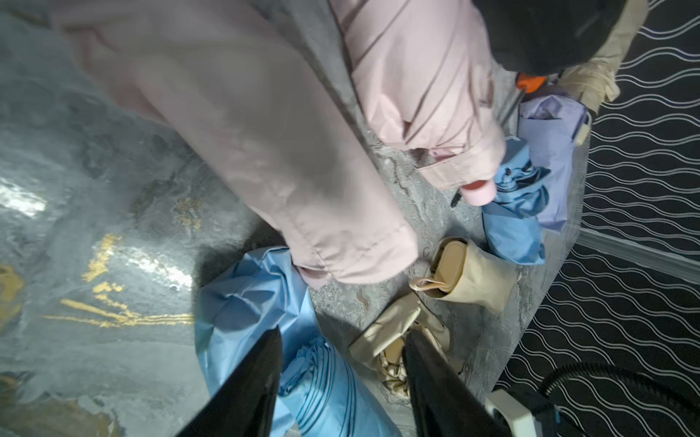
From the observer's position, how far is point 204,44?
0.078 meters

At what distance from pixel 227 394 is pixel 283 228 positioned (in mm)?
70

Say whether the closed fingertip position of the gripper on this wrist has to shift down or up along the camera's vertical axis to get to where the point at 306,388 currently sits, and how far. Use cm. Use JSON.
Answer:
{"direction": "down", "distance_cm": 4.9}

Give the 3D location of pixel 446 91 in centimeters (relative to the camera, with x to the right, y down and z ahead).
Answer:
(5.5, -5.9, 13.2)

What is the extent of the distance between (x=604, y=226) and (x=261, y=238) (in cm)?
97.7

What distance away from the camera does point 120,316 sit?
12.5 centimetres

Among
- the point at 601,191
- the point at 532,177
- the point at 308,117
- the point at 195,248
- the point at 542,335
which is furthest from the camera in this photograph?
the point at 542,335

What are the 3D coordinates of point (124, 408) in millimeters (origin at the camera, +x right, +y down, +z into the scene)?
(-125, 107, 139)

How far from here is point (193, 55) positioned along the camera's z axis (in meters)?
0.079

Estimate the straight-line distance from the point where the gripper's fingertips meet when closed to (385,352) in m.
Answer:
0.182

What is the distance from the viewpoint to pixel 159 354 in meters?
0.141

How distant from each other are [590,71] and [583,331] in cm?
69.0

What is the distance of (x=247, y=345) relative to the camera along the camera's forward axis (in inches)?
5.12

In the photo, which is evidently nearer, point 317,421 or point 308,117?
point 308,117

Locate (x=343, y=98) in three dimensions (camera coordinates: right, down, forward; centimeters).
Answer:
(0.0, -6.7, 16.2)

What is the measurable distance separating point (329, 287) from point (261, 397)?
12.7 centimetres

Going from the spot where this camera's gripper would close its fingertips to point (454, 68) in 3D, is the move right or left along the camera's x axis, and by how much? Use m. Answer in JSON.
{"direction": "right", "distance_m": 0.057}

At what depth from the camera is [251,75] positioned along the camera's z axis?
86 mm

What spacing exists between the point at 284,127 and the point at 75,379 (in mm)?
158

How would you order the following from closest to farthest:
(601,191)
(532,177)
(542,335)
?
(532,177) → (601,191) → (542,335)

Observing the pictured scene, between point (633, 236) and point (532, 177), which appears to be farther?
point (633, 236)

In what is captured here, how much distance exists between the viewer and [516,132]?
317 millimetres

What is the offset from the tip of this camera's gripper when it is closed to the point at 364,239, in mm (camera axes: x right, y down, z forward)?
(11, -34, 42)

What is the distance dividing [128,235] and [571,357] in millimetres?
960

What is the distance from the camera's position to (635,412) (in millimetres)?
550

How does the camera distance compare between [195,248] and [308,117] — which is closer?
[308,117]

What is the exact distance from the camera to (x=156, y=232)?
12.4 centimetres
